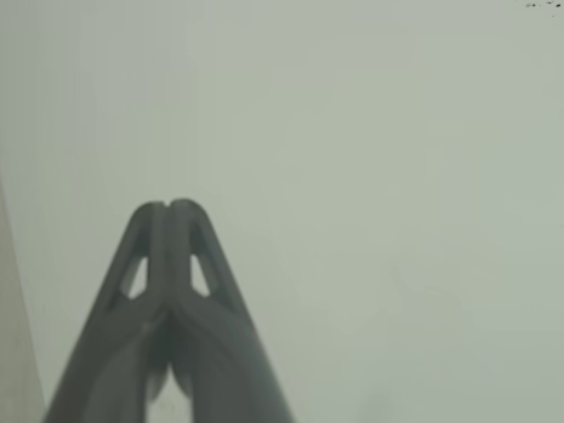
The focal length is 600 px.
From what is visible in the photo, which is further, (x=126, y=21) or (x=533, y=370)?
(x=533, y=370)

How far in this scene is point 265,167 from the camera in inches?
26.94

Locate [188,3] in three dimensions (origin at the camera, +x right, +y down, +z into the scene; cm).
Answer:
(-9.1, -20.3, 55.6)

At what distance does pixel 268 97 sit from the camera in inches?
24.84

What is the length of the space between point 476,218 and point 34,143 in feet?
1.763

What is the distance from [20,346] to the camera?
0.443 meters

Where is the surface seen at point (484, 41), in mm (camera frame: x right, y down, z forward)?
(203, -174, 628)

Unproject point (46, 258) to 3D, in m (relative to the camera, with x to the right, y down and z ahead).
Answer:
(-0.298, 0.061, 0.718)

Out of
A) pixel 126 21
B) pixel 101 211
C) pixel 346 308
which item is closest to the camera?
pixel 126 21

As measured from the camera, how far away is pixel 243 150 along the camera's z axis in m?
0.666

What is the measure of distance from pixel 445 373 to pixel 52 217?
2.080 feet

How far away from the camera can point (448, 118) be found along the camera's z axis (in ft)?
2.223

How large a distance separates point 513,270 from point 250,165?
0.396m

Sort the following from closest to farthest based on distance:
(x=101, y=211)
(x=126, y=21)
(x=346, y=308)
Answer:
(x=126, y=21) < (x=101, y=211) < (x=346, y=308)

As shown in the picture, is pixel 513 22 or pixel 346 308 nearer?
pixel 513 22

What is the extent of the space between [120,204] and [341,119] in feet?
0.891

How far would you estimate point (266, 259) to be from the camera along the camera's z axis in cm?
77.1

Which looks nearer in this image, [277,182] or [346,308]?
[277,182]

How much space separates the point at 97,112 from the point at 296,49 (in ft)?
0.720

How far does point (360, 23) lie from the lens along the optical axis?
1.961 feet

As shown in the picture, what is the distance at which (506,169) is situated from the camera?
0.732m

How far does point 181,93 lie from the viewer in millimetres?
612

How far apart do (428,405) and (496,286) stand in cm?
26.4
